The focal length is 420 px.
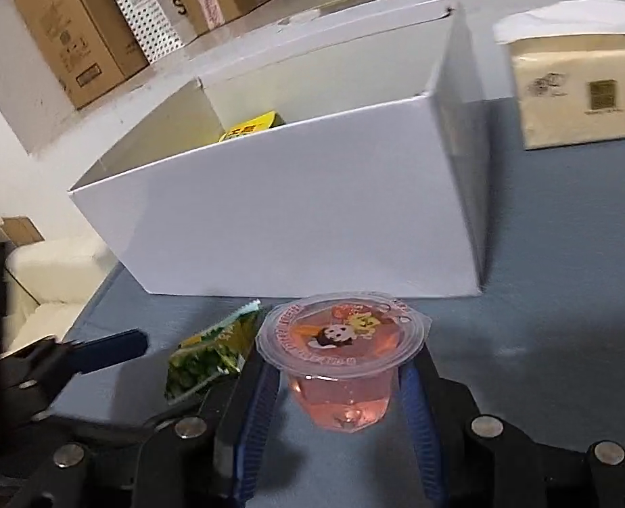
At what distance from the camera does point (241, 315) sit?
0.790 ft

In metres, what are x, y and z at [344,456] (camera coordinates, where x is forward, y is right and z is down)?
(0.177, 0.014, 0.094)

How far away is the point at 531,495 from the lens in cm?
5.4

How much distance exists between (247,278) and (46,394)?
0.147 m

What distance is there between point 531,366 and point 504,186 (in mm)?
140

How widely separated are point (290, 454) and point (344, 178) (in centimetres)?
13.5

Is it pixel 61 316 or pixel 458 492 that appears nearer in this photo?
pixel 458 492

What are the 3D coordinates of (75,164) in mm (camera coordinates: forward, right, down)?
(733, -483, -176)

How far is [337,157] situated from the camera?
0.569ft

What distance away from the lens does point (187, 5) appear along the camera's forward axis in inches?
29.20

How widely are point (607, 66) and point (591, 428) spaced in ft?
0.746

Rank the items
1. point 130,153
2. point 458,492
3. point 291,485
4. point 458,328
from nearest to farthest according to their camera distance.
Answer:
point 458,492
point 291,485
point 458,328
point 130,153

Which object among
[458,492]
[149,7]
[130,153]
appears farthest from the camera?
[149,7]

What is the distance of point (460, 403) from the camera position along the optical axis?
8.3cm

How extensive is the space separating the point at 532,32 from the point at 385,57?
0.442ft

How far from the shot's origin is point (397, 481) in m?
0.158

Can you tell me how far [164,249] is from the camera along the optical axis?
281 mm

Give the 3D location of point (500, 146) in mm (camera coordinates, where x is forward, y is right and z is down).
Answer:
(296, 147, -84)

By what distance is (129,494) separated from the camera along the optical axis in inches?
2.54

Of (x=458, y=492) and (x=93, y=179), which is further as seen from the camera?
(x=93, y=179)

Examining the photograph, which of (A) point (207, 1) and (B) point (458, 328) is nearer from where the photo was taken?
(B) point (458, 328)

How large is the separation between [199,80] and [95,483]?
0.417 m

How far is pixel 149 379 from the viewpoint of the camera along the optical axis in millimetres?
267
